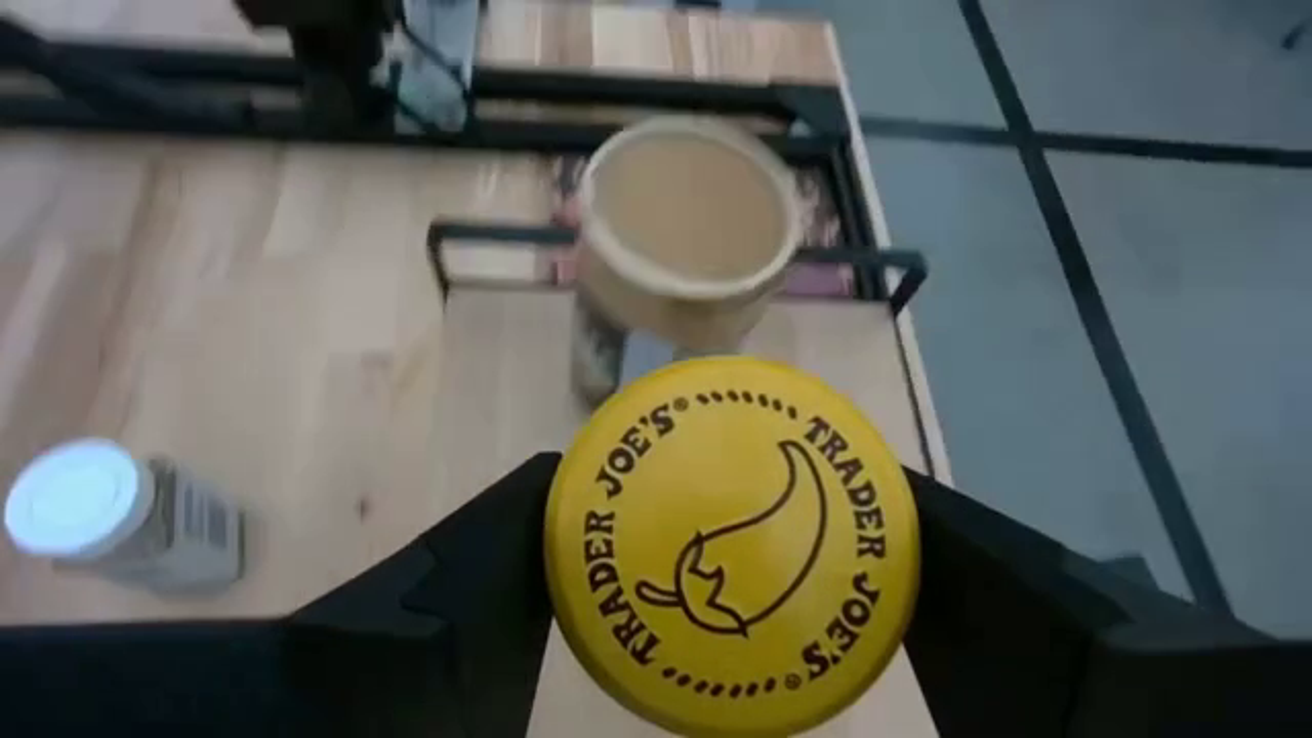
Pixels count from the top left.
1. Seen by the camera, which item is not farther right, the yellow lid or the white-lidded jar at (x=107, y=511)?
the white-lidded jar
2. Taking x as the pixel column, increasing rightward, which object would argmin over x return: the white-lidded jar or the yellow lid?
the white-lidded jar
3. Suppose a laser rangefinder on the camera measures both. Which reflection returns later, the white-lidded jar or the yellow lid?
the white-lidded jar
4. In a re-render with exponential distance fog, which would show weaker contrast, the yellow lid or the white-lidded jar?
the white-lidded jar
